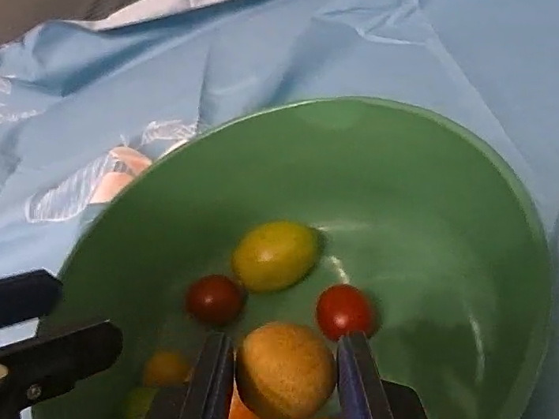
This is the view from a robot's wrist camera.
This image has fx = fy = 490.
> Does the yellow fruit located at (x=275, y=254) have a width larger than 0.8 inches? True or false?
True.
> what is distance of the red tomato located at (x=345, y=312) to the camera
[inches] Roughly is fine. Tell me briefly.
The depth of the red tomato located at (x=345, y=312) is 8 inches.
